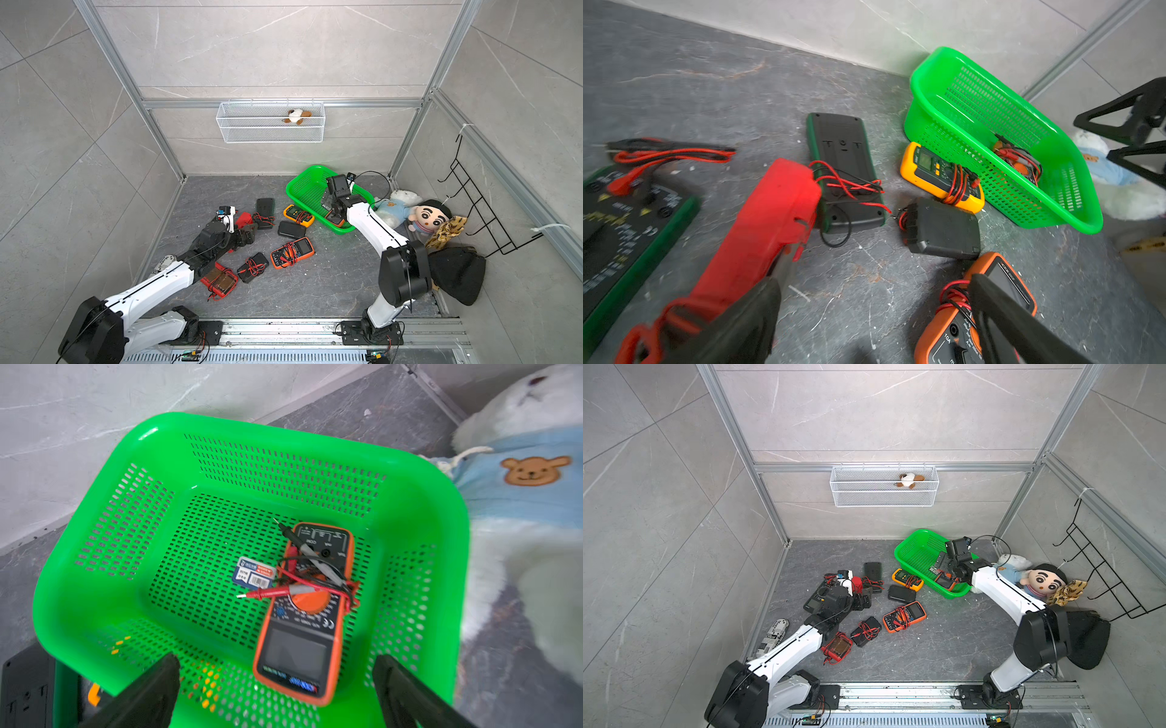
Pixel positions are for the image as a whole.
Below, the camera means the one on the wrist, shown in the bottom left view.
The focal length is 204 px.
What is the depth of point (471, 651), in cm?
21.9
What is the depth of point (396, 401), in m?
0.33
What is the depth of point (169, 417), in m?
0.24
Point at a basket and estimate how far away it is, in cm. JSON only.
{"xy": [284, 439], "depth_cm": 21.4}
